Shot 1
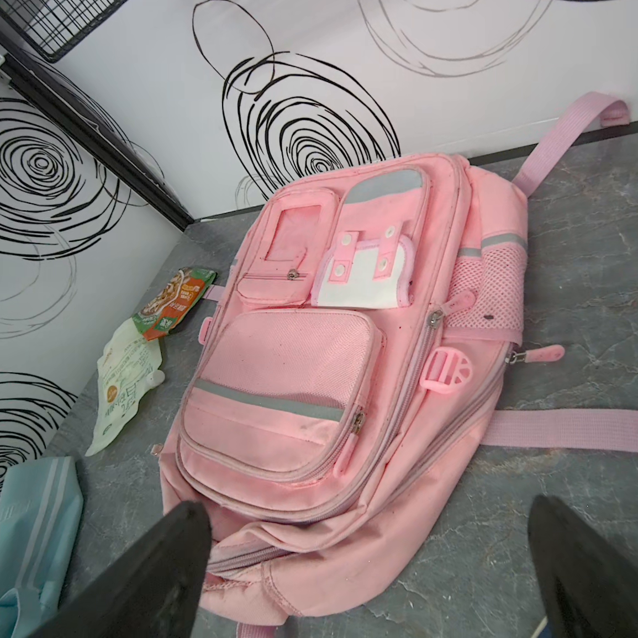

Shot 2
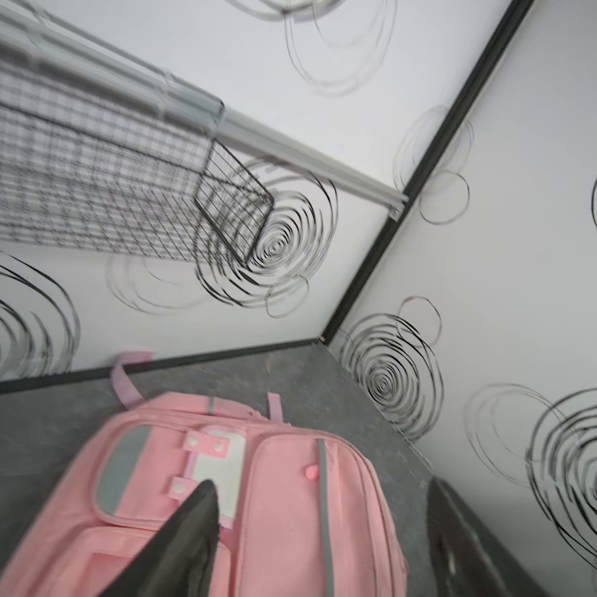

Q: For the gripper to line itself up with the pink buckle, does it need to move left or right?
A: left
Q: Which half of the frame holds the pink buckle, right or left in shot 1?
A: right
